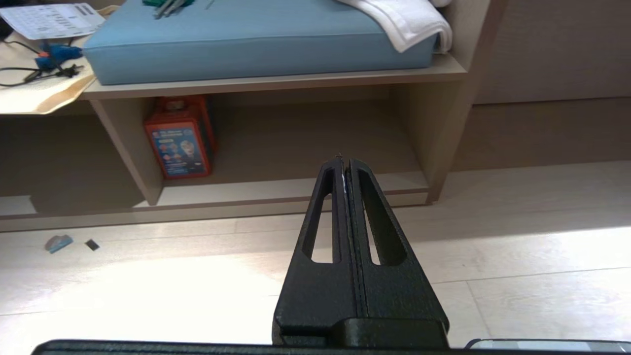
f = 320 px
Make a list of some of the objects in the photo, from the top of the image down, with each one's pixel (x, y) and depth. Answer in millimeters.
1. white printed paper: [57, 20], 858 mm
2. blue cushion: [230, 38], 636 mm
3. blue tool: [52, 56], 725 mm
4. black cable: [70, 72], 692 mm
5. red box: [176, 138], 882 mm

